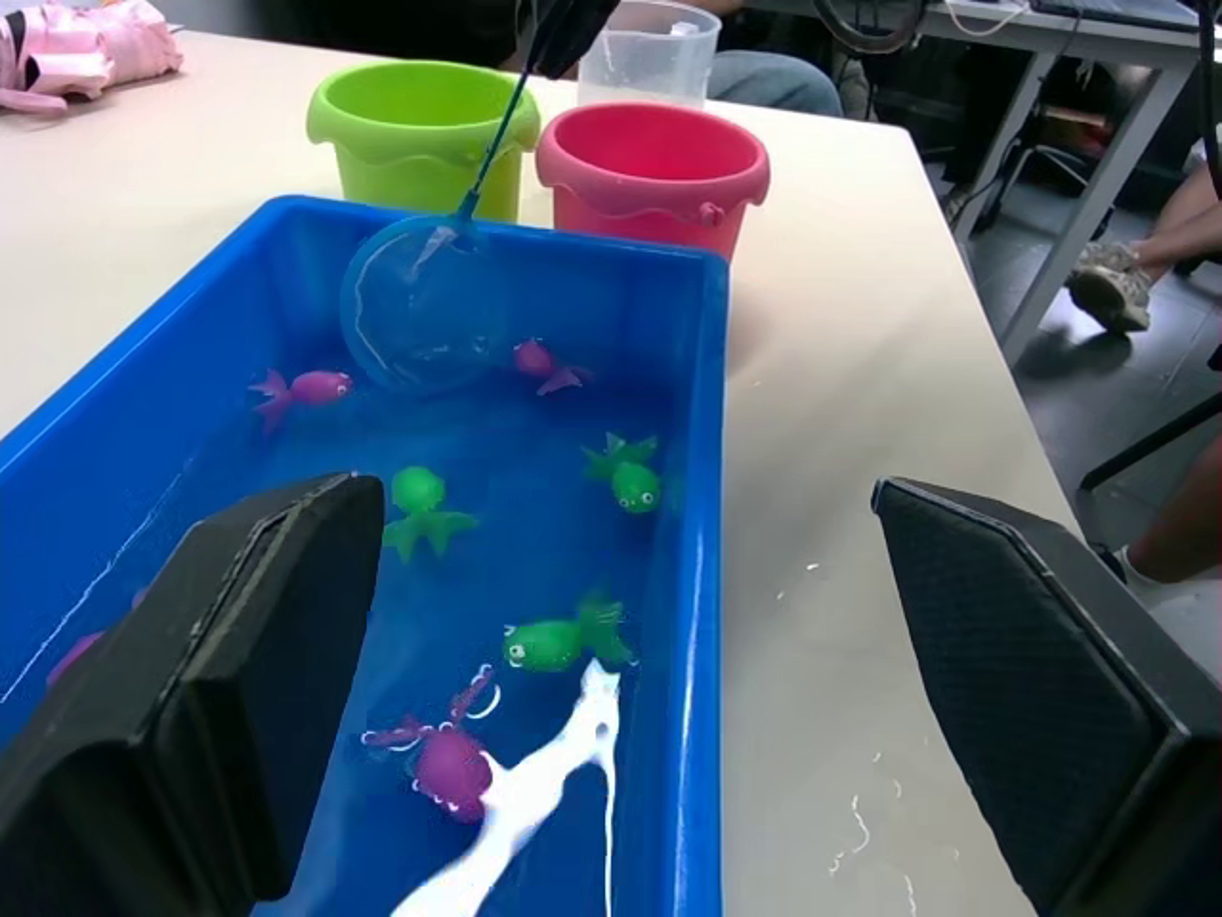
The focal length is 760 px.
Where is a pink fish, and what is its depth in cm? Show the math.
Pixel: (319, 386)
Edges: (257, 407), (332, 370)
Size in pixels = sqrt((332 - 257)^2 + (407 - 370)^2) = 84 px
Real size ≈ 3.4 cm
Distance = focal length * real size / size in pixels = 760 * 3.4 / 84 = 30.8 cm
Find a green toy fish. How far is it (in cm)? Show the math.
Pixel: (548, 644)
Edges: (503, 652), (618, 626)
Size in pixels = sqrt((618 - 503)^2 + (652 - 626)^2) = 118 px
Real size ≈ 3.7 cm
Distance = focal length * real size / size in pixels = 760 * 3.7 / 118 = 23.8 cm
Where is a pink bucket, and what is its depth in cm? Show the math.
Pixel: (655, 195)
Edges: (537, 153), (764, 193)
Size in pixels = sqrt((764 - 537)^2 + (193 - 153)^2) = 230 px
Real size ≈ 11.8 cm
Distance = focal length * real size / size in pixels = 760 * 11.8 / 230 = 39.0 cm
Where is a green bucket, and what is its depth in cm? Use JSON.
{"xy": [405, 142], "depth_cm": 37.6}
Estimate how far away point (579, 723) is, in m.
0.219
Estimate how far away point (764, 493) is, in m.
0.323
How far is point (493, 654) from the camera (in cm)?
23.4
